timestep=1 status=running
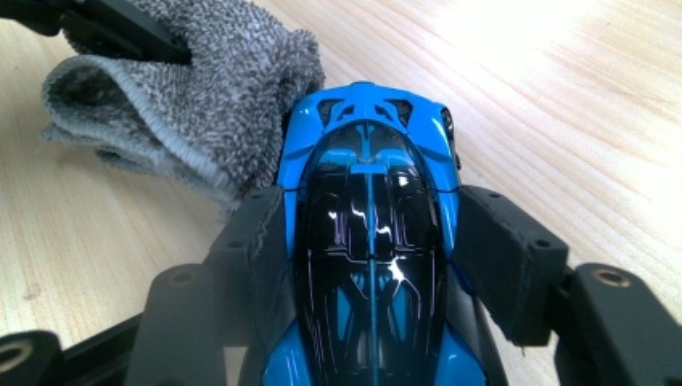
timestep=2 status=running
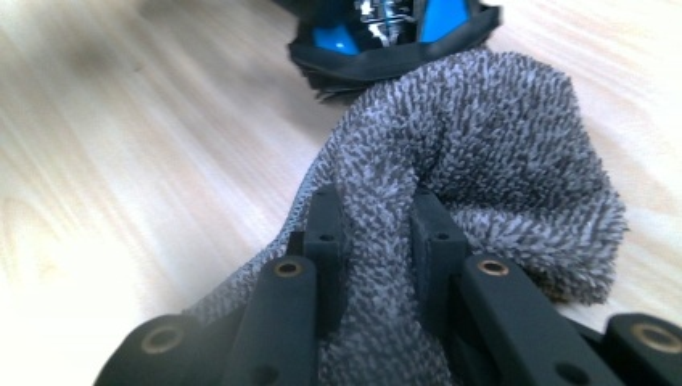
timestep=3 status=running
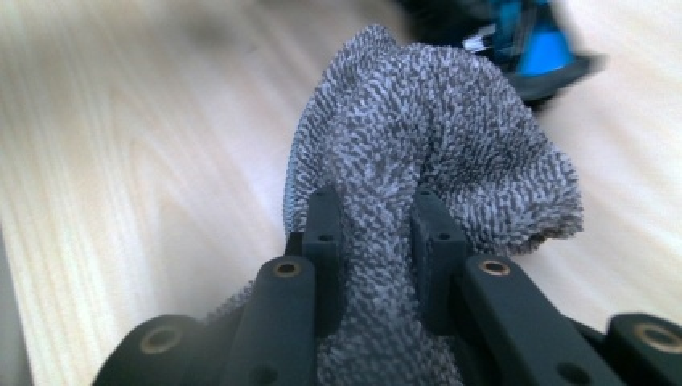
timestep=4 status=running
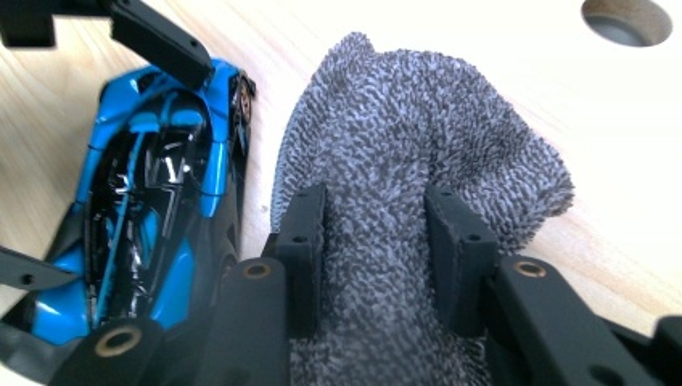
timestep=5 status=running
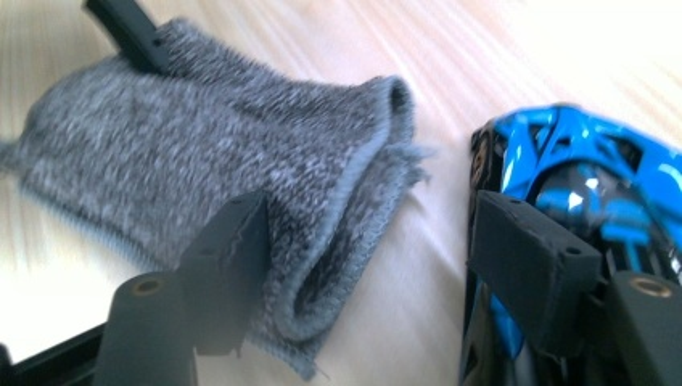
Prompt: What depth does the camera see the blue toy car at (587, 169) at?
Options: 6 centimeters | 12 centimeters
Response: 12 centimeters

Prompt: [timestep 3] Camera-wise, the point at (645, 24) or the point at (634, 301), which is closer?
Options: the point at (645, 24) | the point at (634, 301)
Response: the point at (634, 301)

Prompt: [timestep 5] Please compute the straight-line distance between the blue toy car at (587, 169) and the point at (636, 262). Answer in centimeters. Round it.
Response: 4 centimeters

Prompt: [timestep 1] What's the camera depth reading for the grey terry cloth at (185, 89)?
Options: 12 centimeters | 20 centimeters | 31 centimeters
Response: 12 centimeters

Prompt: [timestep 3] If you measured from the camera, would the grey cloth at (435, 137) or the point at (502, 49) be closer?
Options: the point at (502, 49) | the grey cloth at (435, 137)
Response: the grey cloth at (435, 137)

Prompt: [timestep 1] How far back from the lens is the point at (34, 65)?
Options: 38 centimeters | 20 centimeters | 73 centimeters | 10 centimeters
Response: 20 centimeters

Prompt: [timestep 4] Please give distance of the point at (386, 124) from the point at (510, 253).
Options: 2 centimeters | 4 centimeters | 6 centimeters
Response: 6 centimeters

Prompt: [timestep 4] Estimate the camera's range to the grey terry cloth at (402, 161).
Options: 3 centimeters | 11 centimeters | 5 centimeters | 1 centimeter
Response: 11 centimeters

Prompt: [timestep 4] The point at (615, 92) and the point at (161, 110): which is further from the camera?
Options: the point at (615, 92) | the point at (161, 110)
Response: the point at (615, 92)

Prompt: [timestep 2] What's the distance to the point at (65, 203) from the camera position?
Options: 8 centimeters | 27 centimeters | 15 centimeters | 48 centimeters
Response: 15 centimeters

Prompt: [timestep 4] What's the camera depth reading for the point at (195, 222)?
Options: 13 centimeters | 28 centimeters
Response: 13 centimeters

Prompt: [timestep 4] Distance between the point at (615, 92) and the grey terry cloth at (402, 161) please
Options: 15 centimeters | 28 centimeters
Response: 15 centimeters

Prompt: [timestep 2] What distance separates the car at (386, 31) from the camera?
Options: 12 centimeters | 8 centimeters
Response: 12 centimeters

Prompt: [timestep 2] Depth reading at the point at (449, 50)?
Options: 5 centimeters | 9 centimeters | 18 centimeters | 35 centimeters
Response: 9 centimeters

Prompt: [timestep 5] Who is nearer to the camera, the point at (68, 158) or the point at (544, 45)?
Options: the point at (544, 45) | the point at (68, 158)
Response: the point at (68, 158)

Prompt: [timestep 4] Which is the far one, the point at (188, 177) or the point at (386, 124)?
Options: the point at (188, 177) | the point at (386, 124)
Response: the point at (188, 177)

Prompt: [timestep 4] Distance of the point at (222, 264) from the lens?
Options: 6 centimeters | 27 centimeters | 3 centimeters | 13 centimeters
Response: 13 centimeters

